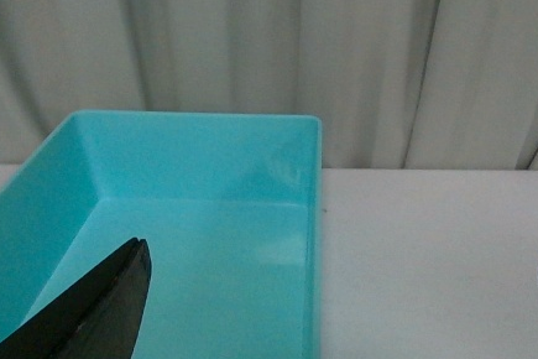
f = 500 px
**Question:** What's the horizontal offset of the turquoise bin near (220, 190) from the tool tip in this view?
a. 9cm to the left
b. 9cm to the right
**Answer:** a

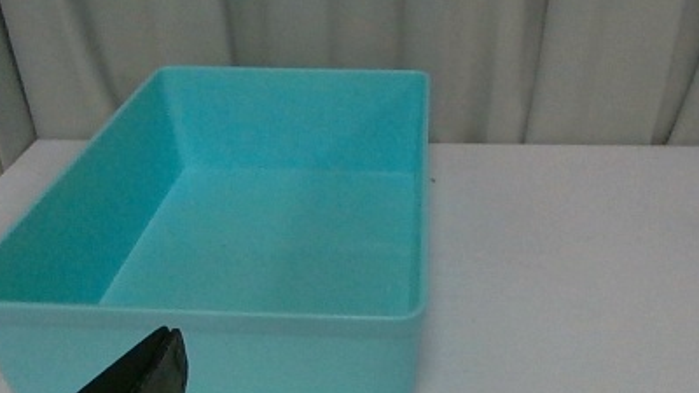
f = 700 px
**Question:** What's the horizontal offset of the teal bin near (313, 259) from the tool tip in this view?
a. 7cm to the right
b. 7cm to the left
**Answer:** b

